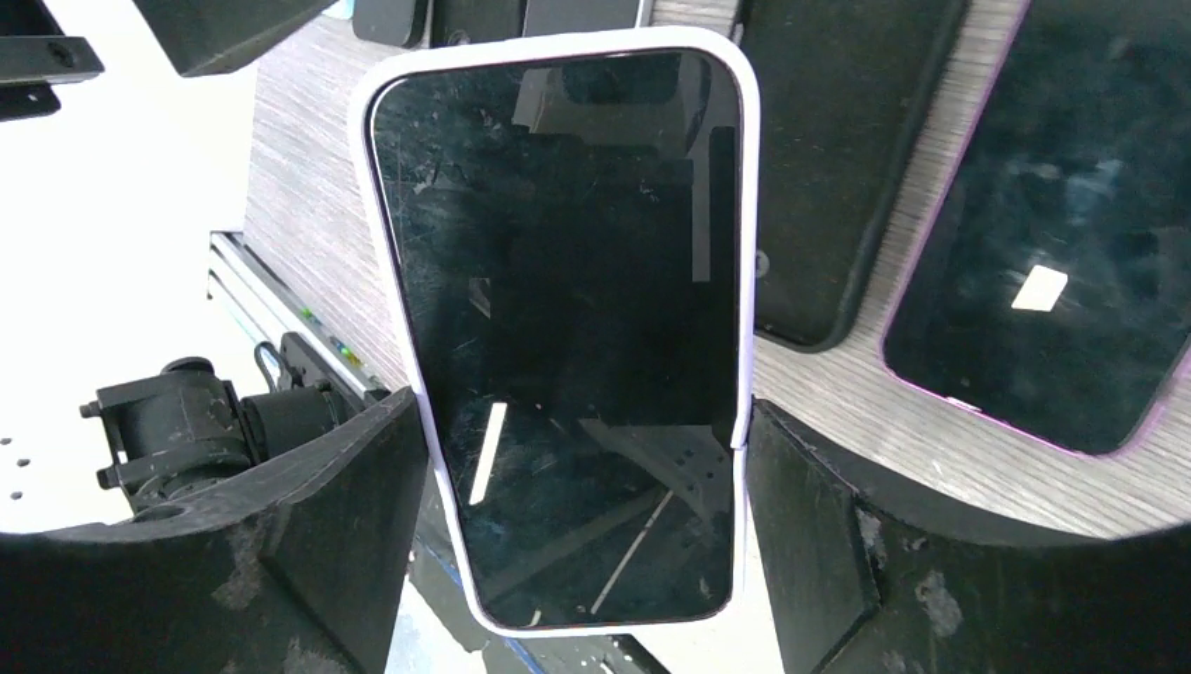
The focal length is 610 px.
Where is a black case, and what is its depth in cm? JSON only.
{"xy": [850, 56], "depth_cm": 20.3}
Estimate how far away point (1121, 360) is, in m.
0.162
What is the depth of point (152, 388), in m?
0.382
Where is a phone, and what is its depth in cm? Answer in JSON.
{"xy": [559, 186], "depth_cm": 11.4}
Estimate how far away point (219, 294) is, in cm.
65.3
